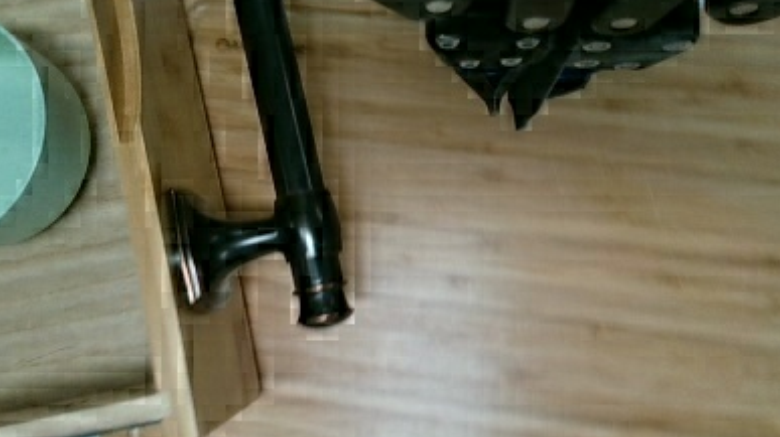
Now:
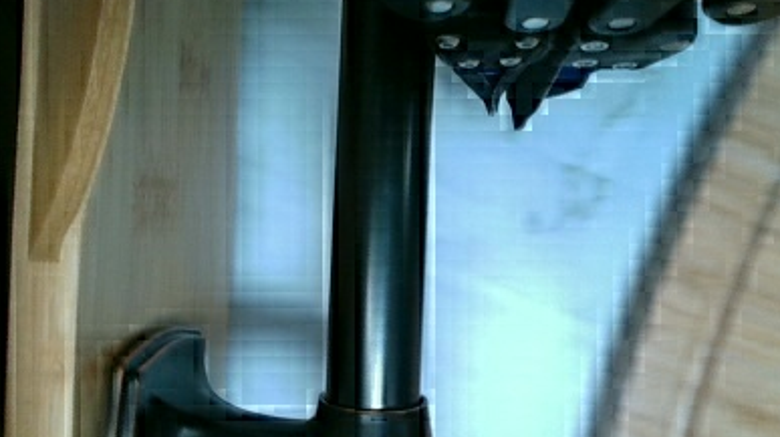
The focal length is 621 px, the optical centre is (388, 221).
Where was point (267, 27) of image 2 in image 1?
out of view
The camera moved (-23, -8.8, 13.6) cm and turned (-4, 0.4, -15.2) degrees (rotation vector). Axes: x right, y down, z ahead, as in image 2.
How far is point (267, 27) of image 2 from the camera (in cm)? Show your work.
Same point in image 1: out of view, so can't triangulate
Depth ≈ 21.4 cm
